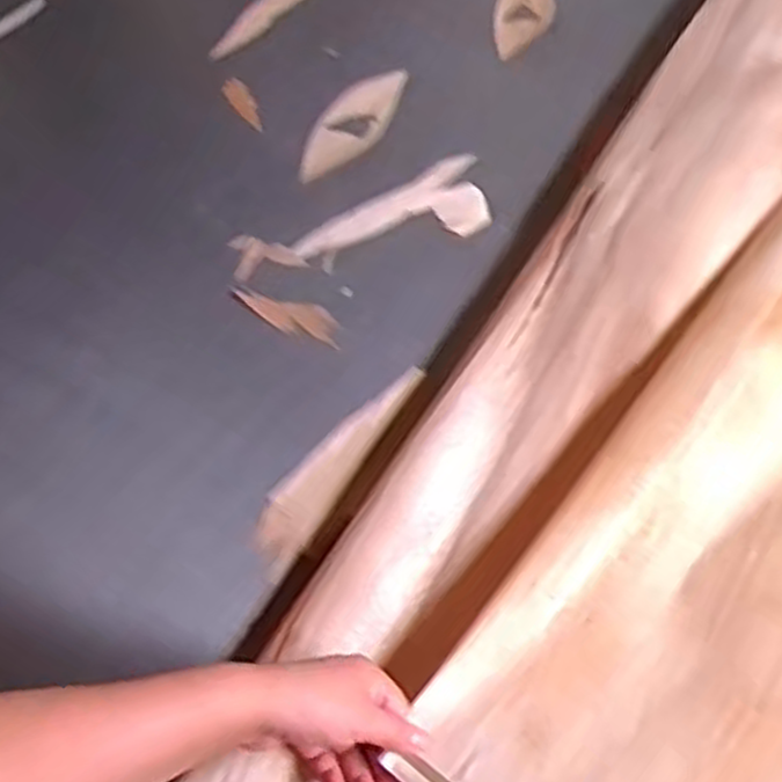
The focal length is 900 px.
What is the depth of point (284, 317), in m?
0.881
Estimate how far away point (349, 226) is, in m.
0.944
